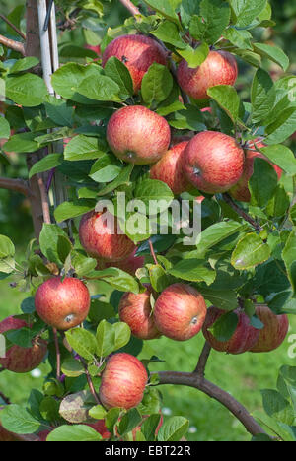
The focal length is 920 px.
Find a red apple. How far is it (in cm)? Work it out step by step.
Location: (135, 55)
Edge pixels: (106, 49), (166, 61)
Size in pixels = sqrt((166 - 106)^2 + (61 - 49)^2) = 61 px
Physical size ≈ 7.1 cm
Distance = focal length * physical size / size in pixels = 920 * 7.1 / 61 = 107.1 cm
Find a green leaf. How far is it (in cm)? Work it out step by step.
Location: (261, 96)
Edge pixels: (260, 121), (263, 70)
Size in pixels = sqrt((263 - 260)^2 + (121 - 70)^2) = 51 px
Physical size ≈ 5.8 cm
Distance = focal length * physical size / size in pixels = 920 * 5.8 / 51 = 104.6 cm
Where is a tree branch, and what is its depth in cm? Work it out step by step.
Location: (214, 395)
Edge pixels: (152, 373), (264, 431)
Size in pixels = sqrt((264 - 152)^2 + (431 - 373)^2) = 126 px
Physical size ≈ 17.4 cm
Distance = focal length * physical size / size in pixels = 920 * 17.4 / 126 = 127.0 cm
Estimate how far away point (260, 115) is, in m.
1.045
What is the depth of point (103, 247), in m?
1.076
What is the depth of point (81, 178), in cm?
109.9
